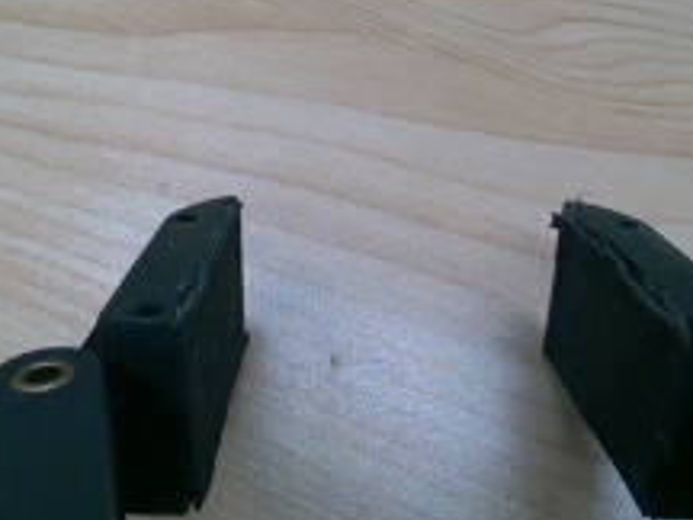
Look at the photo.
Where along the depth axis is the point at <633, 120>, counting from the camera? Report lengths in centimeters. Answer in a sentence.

In camera coordinates, the point at <633, 120> has a depth of 13.7 cm.

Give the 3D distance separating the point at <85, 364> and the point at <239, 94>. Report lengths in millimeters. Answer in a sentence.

The point at <239, 94> lies at a distance from the point at <85, 364> of about 83 mm.

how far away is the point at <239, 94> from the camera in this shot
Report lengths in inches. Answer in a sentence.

The point at <239, 94> appears at a camera distance of 5.5 in.

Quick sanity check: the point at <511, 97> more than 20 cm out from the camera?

No.

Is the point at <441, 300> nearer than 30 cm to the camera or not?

Yes.

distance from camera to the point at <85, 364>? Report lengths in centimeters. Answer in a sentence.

In camera coordinates, the point at <85, 364> has a depth of 6.8 cm.

